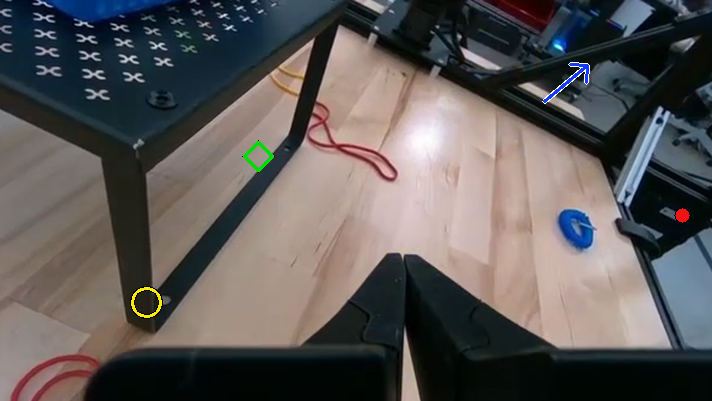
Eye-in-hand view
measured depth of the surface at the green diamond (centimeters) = 33.4
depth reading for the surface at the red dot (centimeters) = 61.5
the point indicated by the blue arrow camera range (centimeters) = 54.3
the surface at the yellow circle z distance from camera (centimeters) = 18.6
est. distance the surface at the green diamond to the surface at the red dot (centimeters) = 68.7
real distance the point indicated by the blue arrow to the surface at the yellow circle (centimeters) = 61.0
